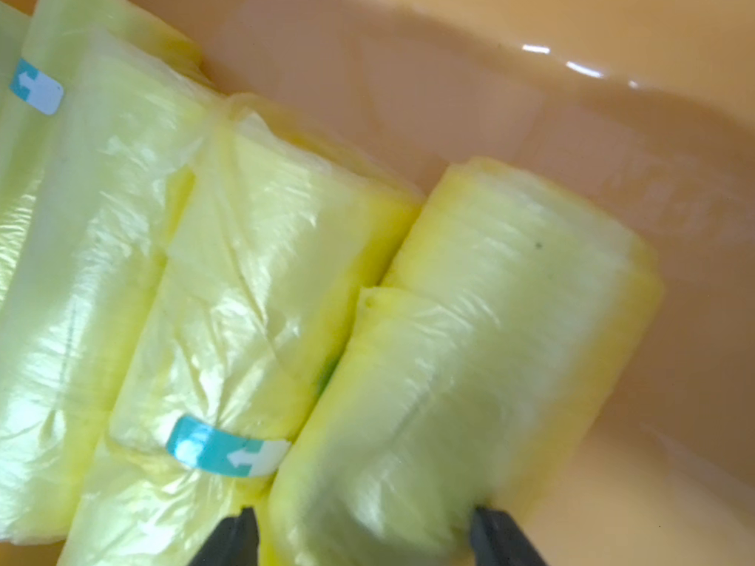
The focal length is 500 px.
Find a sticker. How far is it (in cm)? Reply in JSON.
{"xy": [212, 450], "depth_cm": 10.9}
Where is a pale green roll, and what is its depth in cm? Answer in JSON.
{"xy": [138, 118], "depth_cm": 11.8}
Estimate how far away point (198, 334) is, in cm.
10.7
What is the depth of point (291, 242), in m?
0.101
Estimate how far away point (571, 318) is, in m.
0.090
